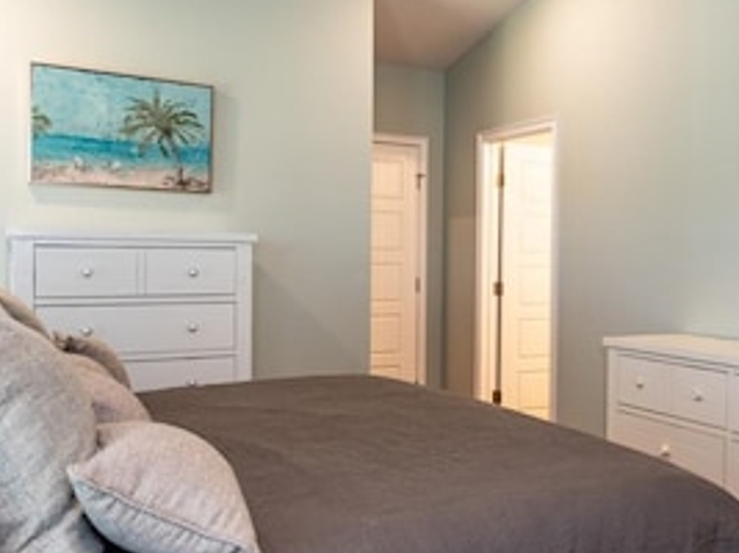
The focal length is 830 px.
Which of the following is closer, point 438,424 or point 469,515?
point 469,515

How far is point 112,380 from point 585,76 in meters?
3.22

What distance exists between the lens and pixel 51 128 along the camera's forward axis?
12.7ft

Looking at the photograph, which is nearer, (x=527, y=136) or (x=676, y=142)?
(x=676, y=142)

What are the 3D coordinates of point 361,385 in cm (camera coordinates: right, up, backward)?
(-1, -33, -258)

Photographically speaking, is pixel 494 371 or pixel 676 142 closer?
pixel 676 142

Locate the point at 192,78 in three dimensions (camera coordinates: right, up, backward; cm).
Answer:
(-80, 94, -411)

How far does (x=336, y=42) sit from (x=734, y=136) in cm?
207

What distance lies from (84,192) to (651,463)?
3.06 metres

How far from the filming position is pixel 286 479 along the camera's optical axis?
62.2 inches

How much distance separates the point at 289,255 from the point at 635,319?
1.77 metres

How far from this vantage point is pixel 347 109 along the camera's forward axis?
436 cm

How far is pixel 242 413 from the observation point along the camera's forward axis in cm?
222

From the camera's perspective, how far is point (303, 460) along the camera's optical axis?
1.71 meters

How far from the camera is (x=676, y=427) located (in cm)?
301

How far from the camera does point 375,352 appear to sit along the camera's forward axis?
5838 mm

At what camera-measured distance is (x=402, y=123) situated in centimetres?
576

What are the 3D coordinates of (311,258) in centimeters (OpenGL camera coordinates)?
(-27, 9, -435)

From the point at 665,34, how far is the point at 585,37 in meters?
0.64

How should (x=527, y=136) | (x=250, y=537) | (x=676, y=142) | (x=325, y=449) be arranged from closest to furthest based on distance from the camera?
(x=250, y=537) → (x=325, y=449) → (x=676, y=142) → (x=527, y=136)

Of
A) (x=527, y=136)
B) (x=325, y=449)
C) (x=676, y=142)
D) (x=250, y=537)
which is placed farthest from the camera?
(x=527, y=136)

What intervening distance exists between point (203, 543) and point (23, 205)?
3034mm

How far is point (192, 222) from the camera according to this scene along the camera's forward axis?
163 inches
